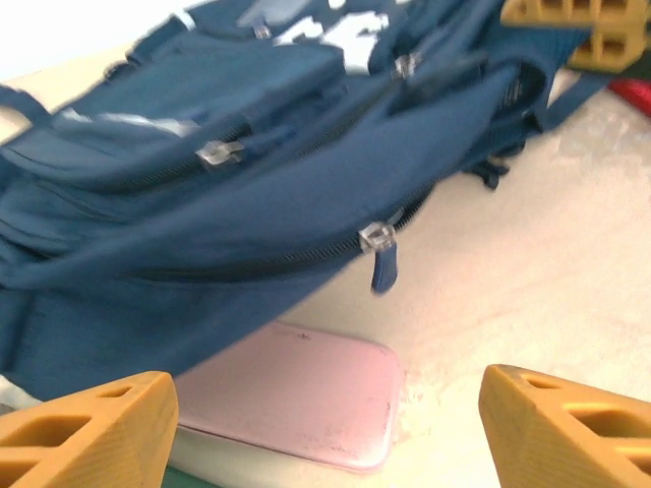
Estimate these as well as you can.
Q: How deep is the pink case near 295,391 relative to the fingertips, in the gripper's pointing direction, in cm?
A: I'd say 11.2 centimeters.
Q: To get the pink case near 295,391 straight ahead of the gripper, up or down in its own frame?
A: Move the gripper down.
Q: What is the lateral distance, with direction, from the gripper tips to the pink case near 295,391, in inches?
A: Best guess: 0.7 inches left.
